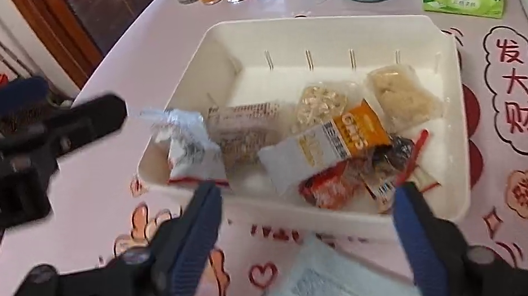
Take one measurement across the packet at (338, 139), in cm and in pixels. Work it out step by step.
True size ≈ 12.3 cm
Edges: (268, 173), (379, 120)
Size in pixels = √((379 - 268)² + (173 - 120)²) = 123 px
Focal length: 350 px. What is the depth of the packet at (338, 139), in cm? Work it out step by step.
Depth = focal length × true size / size in pixels = 350 × 12.3 / 123 = 35.0 cm
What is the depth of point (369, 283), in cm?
26.8
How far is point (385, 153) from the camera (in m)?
0.34
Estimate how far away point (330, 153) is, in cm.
33.3
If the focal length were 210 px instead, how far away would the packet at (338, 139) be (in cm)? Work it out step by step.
Depth = focal length × true size / size in pixels = 210 × 12.3 / 123 = 21.0 cm
